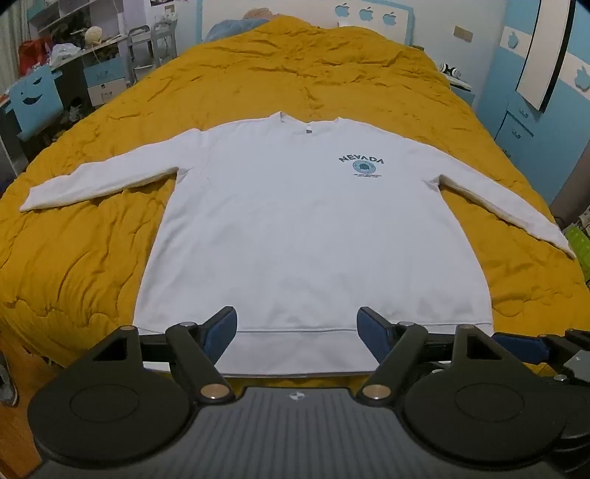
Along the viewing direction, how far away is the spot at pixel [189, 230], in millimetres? 441mm
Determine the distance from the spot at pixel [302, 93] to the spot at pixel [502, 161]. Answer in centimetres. 73.4cm
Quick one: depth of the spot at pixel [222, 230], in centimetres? 44.3cm
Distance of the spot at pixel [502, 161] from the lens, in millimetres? 630mm
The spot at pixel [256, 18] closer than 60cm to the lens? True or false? false
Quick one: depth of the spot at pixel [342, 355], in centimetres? 30.2cm
